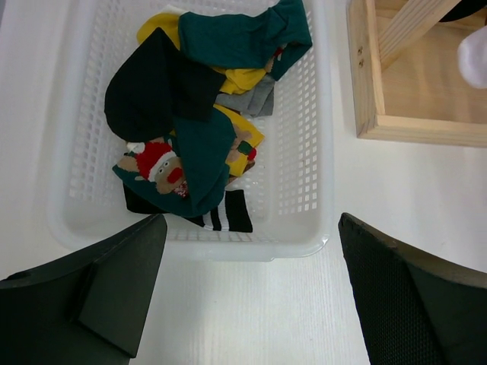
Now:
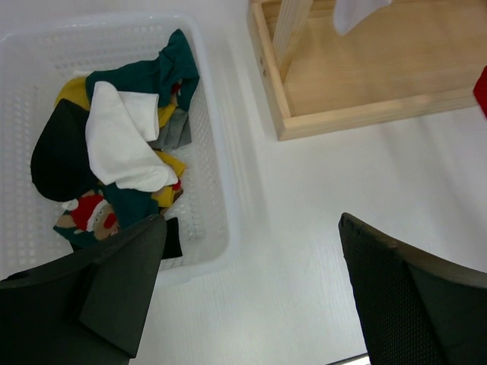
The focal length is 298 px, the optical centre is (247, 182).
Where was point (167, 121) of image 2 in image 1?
[254, 85]
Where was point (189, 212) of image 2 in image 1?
[254, 188]
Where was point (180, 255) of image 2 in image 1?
[250, 230]
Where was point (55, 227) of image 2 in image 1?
[115, 167]
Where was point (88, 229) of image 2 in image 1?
[150, 178]
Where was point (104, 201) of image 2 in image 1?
[172, 152]
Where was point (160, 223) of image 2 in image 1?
on the gripper
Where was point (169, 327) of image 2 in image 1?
[210, 306]
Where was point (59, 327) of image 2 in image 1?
on the gripper
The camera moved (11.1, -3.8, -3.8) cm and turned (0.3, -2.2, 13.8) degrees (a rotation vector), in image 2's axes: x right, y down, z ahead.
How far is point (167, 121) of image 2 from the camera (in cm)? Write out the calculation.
Match in image 1: (254, 85)
Lens distortion: small
Corrected for the turn = (254, 85) rotated by (-0.3, 2.2, -13.8) degrees = (242, 86)
Parallax in x = 242 − 167 = 75 px
Pixels from centre = 242 − 247 = -5 px
Depth = (focal length × move right − pixels from centre × move ahead) / parallax = (298 × 11.1 − (-5) × (-3.8)) / 75 = (3307.8 − 19) / 75 = 3288.8 / 75 = 43.9 cm
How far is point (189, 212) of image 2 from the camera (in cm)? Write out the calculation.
Match in image 1: (254, 188)
Lens distortion: small
Corrected for the turn = (254, 188) rotated by (-0.3, 2.2, -13.8) degrees = (267, 186)
Parallax in x = 267 − 189 = 78 px
Pixels from centre = 267 − 247 = 20 px
Depth = (focal length × move right − pixels from centre × move ahead) / parallax = (298 × 11.1 − 20 × (-3.8)) / 78 = (3307.8 − (-76)) / 78 = 3383.8 / 78 = 43.4 cm
